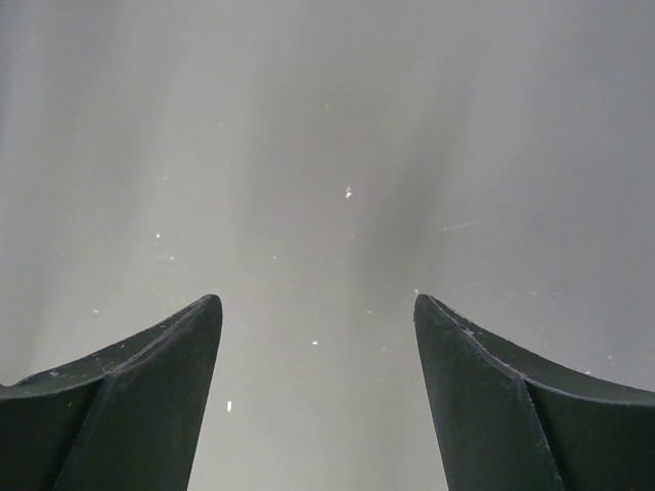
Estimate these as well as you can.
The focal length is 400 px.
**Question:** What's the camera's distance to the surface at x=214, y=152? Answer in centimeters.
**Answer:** Approx. 29.0 cm.

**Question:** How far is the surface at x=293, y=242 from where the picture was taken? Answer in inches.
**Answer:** Approx. 11.0 in.

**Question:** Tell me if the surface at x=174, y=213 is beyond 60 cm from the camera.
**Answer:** No.

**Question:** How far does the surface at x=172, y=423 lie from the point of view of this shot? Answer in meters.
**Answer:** Approx. 0.100 m.

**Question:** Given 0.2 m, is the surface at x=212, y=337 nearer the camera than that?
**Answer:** Yes.

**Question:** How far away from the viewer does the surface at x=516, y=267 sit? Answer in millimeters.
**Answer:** Approx. 239 mm.

